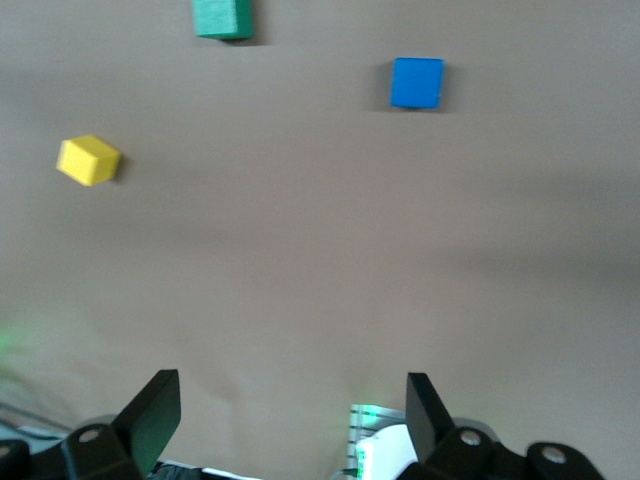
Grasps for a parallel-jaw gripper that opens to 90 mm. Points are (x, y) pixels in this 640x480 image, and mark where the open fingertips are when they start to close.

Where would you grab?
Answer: [[72, 134], [114, 179]]

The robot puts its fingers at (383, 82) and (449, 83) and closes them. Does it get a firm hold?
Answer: Yes

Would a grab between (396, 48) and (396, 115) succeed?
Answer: Yes

